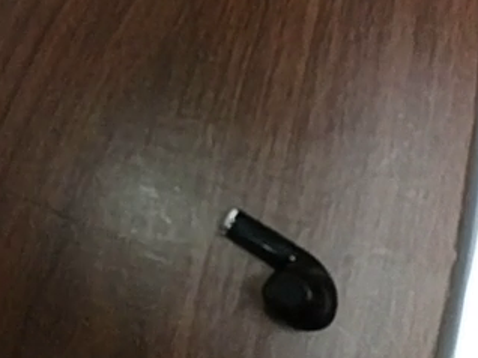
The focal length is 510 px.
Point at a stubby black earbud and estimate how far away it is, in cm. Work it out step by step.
Position in the image: (299, 291)
Edge pixels: (263, 293), (295, 244)
Span in the image = √((295 - 263)² + (293 - 244)²) = 59 px
Physical span ≈ 1.3 cm
Distance from the camera = focal length · physical span / span in the image = 510 · 1.3 / 59 = 11.2 cm
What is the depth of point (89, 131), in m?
0.115
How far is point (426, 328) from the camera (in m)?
0.113
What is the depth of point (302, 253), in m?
0.111
